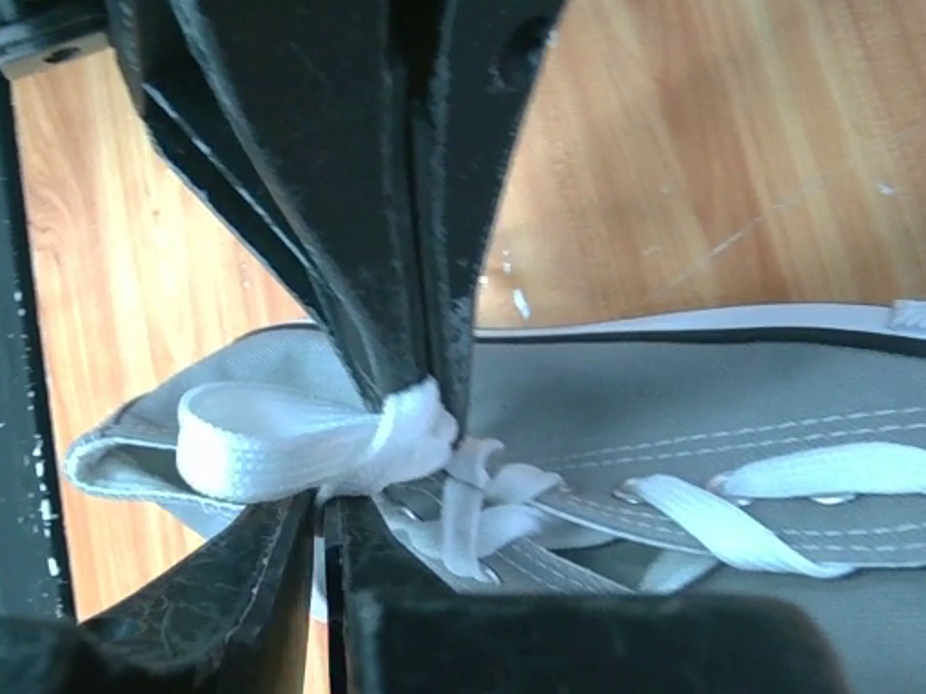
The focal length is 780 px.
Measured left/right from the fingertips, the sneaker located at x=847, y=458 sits 89 mm right.
